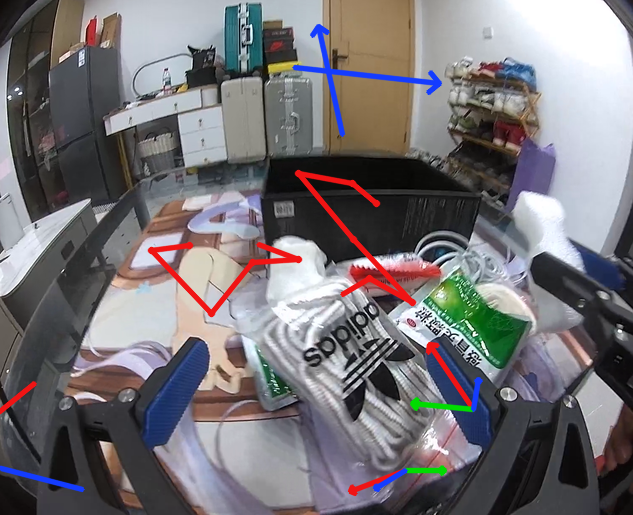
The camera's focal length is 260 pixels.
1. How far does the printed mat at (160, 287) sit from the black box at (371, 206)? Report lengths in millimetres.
189 mm
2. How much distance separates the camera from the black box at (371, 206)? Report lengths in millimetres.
169 mm
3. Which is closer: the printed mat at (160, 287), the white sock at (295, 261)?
the white sock
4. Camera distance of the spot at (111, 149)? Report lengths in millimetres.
1516 mm
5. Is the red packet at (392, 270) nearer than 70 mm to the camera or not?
no
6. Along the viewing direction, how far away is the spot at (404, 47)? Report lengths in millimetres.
1845 mm
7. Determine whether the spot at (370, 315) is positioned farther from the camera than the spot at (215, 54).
no
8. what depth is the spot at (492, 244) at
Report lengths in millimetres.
261 mm
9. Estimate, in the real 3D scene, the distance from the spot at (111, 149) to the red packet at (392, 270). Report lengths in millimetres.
2409 mm
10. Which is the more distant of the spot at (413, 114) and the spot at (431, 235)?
the spot at (413, 114)
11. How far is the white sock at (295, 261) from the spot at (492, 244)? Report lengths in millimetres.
249 mm
